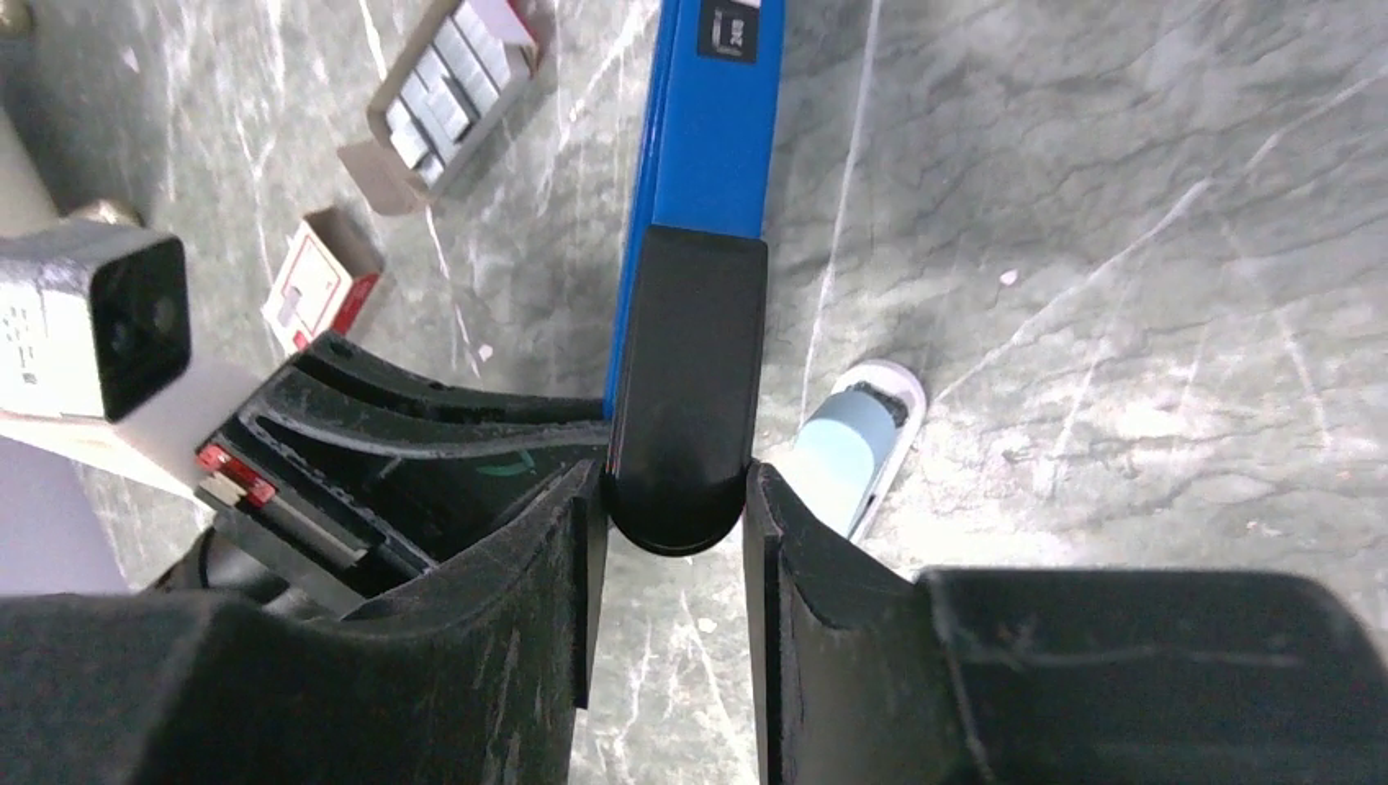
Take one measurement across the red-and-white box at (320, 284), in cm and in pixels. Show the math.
Actual size ≈ 4.0 cm
Edges: (284, 266), (363, 306)
Size in pixels = √((363 − 284)² + (306 − 266)²) = 89 px
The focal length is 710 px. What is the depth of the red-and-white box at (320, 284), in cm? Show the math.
Distance = focal length × actual size / size in pixels = 710 × 4.0 / 89 = 31.9 cm
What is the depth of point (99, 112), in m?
0.389
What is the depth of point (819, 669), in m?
0.063
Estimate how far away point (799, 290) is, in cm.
21.8
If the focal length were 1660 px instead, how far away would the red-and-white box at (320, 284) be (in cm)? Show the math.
Distance = focal length × actual size / size in pixels = 1660 × 4.0 / 89 = 74.6 cm
